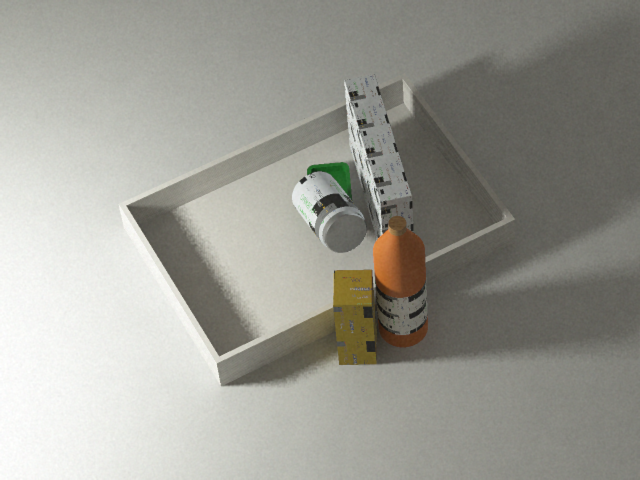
From the camera, how far is the box at 355,317? Report lengths in centimetres. -> Looks like 367 centimeters.
Find the depth of the spot at 146,144. Report lengths in centimetres. -> The camera is 411 centimeters from the spot at 146,144.
What distance is there between the jar at 329,212 and the bottle at 400,285? Report lengths in centimetres. -> Around 24 centimeters, point to point.
Looking at this photo, what's the depth of the jar at 329,212? Report lengths in centimetres. -> Close to 381 centimeters.
How far away from the viewer does the spot at 231,370 sit? Report lengths in centimetres. -> 376 centimeters.
